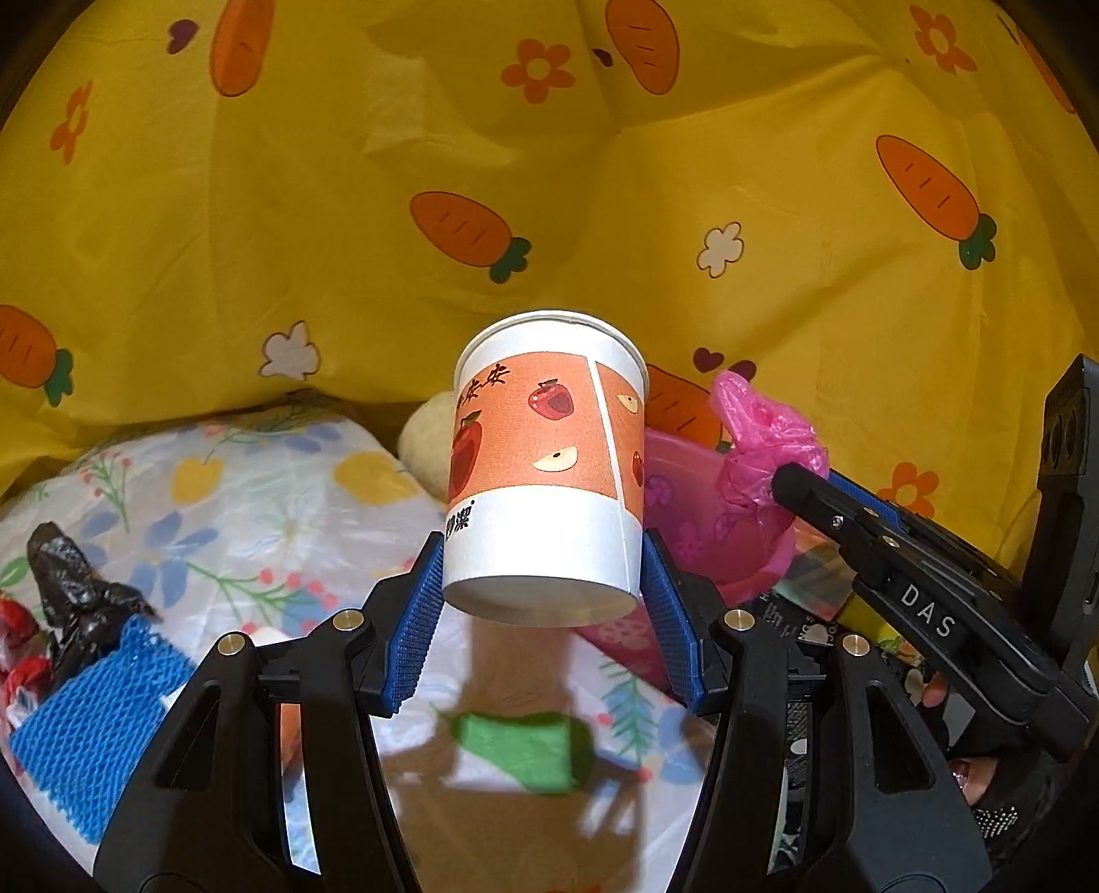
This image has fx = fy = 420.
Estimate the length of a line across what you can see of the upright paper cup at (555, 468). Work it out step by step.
Actual span ≈ 5.3 cm
Opposite edges: (451, 464), (643, 472)
Span in pixels = √((643 - 451)² + (472 - 464)²) = 192 px
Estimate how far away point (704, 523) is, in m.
0.40
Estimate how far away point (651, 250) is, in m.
0.48
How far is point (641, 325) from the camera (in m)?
0.50
